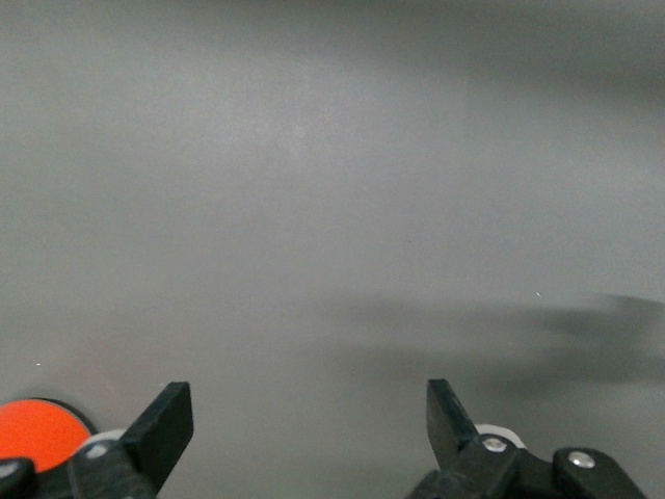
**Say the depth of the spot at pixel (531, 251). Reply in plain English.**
The camera sees the spot at pixel (531, 251) at a depth of 0.540 m.

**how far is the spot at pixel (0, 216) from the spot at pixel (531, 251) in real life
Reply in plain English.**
The spot at pixel (0, 216) lies at a distance from the spot at pixel (531, 251) of about 0.741 m.

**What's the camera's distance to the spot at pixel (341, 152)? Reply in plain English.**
From the lens, the spot at pixel (341, 152) is about 0.533 m away.

